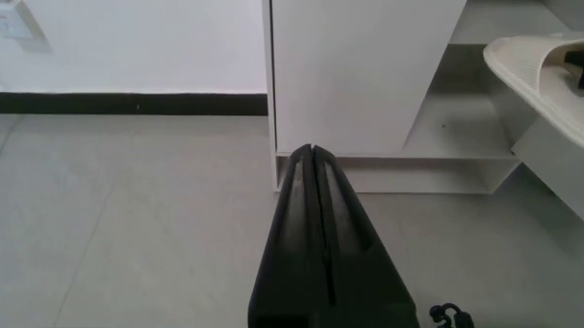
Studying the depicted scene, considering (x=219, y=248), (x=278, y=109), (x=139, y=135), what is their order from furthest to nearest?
1. (x=139, y=135)
2. (x=219, y=248)
3. (x=278, y=109)

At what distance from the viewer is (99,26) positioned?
1.999ft

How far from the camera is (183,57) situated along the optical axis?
0.662 meters

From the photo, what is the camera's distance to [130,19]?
60.1cm

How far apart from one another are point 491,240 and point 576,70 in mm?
392

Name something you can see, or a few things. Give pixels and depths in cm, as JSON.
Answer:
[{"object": "floor", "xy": [124, 232], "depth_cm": 58.3}]

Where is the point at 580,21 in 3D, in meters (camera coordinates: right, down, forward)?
(0.399, -0.197, 0.442)

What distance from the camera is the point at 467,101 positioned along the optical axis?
2.063 feet

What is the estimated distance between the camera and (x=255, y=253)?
566mm

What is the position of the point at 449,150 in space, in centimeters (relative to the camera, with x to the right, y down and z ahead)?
(28.1, -2.4, 56.4)

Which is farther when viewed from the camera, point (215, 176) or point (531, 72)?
point (215, 176)

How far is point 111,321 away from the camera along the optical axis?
48.9 cm

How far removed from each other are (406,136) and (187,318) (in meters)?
0.465

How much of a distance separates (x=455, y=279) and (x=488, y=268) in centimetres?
7.0

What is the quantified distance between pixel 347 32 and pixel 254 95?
15.10 inches

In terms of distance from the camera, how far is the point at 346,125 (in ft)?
1.640

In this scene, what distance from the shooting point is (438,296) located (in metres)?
0.531

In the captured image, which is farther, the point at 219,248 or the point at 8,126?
the point at 8,126
